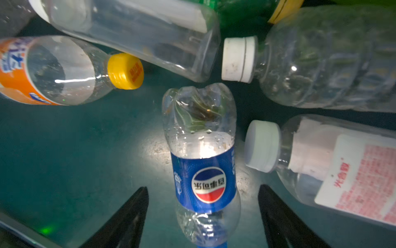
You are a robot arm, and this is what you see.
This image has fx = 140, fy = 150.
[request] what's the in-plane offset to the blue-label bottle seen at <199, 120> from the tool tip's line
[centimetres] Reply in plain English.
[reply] Shift it 0.2 centimeters to the right and 4.1 centimeters up.
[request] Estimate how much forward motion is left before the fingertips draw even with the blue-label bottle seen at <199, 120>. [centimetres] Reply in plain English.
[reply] 2.1 centimeters from the fingertips.
